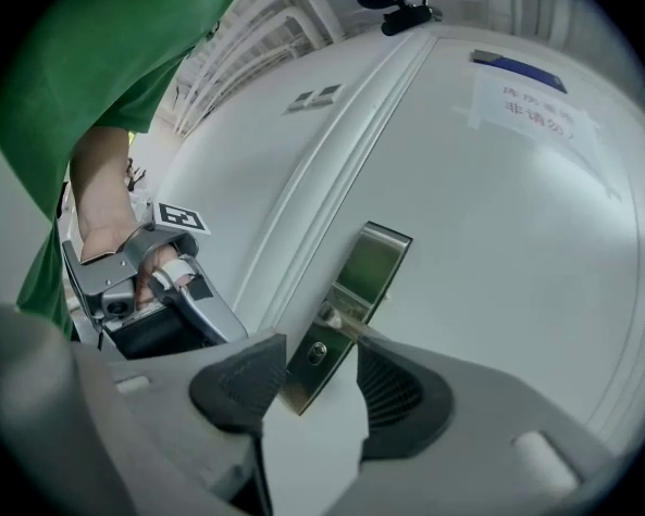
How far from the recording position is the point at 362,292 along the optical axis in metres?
0.208

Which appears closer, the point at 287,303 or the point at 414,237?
the point at 414,237

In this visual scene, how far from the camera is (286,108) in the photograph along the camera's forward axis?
430 mm

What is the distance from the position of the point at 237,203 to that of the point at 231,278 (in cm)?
21.7

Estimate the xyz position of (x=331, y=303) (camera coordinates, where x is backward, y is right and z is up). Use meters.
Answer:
(-0.226, 0.012, -0.065)

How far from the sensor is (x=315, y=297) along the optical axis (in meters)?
0.251

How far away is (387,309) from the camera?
7.56 inches

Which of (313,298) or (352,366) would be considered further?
(313,298)

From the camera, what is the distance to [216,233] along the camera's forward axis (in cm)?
46.0

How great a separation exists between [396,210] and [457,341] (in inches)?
7.23

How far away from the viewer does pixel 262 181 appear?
14.94 inches

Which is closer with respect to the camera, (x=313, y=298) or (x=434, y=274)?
(x=434, y=274)

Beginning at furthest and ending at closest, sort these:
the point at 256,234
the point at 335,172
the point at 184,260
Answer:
the point at 256,234 → the point at 335,172 → the point at 184,260

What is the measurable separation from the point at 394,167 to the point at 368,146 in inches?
2.83

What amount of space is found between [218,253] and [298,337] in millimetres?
347

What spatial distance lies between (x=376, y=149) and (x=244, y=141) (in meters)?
0.576

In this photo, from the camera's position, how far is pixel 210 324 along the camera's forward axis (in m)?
0.120

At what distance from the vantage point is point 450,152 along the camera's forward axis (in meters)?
0.177

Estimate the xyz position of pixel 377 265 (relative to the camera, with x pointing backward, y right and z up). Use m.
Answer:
(-0.206, 0.072, -0.010)

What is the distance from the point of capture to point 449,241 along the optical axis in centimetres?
16.9

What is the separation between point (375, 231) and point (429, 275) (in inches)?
3.51

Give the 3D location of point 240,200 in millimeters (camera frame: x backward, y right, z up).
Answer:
(-419, -231, 162)

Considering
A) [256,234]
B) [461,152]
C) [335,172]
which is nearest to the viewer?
[461,152]
